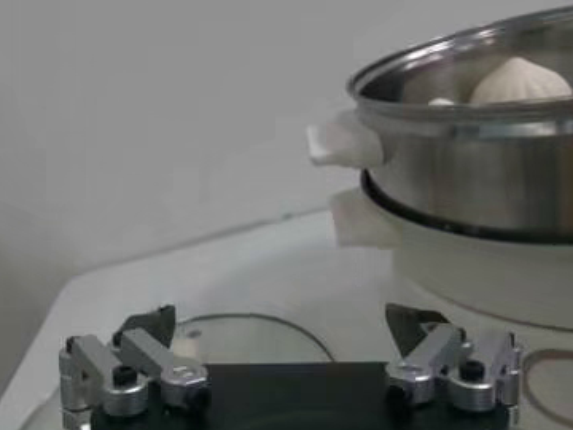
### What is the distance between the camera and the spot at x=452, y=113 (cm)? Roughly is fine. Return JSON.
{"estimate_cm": 26}

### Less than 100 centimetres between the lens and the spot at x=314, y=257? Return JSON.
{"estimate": true}

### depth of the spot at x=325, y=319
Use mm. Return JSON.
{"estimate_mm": 504}

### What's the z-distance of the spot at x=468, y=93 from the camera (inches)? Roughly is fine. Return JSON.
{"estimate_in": 18}

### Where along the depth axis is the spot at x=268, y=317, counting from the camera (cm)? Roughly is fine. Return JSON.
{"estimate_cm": 52}

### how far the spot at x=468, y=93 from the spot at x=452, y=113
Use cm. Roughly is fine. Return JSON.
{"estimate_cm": 22}

